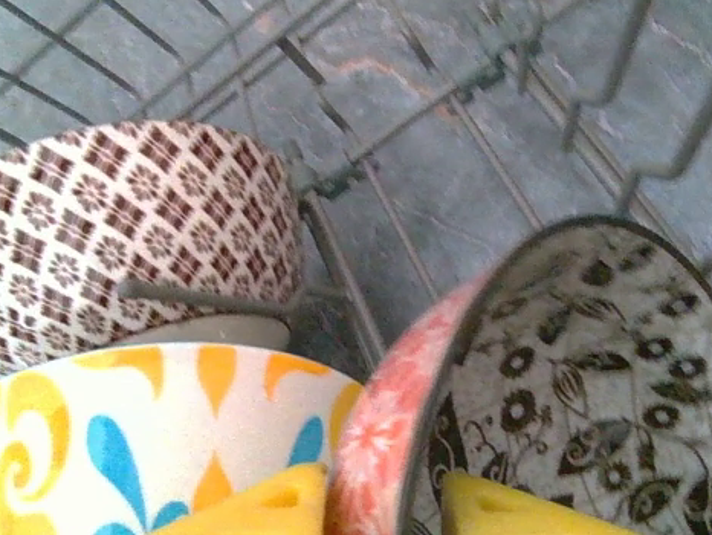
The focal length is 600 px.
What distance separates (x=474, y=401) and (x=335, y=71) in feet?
0.703

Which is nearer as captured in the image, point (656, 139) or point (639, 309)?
point (639, 309)

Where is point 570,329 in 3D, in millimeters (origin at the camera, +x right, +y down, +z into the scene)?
(46, 13, 125)

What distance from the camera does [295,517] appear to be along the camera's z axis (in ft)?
0.244

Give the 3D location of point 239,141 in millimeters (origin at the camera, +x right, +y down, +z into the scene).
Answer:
(-33, -36, 172)

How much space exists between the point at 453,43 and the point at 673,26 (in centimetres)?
9.0

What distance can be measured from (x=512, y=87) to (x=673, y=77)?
6.0cm

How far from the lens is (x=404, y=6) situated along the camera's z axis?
0.937 ft

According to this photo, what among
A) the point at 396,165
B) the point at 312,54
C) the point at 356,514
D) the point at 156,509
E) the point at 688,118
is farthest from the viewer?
the point at 312,54

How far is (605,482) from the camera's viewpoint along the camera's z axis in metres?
0.136

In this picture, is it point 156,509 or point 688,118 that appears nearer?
point 156,509

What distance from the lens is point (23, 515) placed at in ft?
0.351

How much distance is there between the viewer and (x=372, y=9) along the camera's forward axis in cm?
29.5

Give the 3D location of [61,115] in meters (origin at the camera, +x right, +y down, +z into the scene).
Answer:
(-0.188, -0.097, 0.395)

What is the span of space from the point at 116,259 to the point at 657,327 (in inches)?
4.92

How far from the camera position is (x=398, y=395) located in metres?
0.081

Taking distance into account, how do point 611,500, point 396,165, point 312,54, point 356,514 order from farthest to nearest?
1. point 312,54
2. point 396,165
3. point 611,500
4. point 356,514

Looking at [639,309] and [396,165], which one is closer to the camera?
[639,309]

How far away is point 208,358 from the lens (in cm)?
11.9

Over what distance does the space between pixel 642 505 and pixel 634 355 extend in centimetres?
3.7

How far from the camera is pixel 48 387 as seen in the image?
0.377 feet

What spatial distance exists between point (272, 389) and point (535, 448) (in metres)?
0.060

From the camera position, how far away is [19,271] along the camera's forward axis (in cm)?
14.6
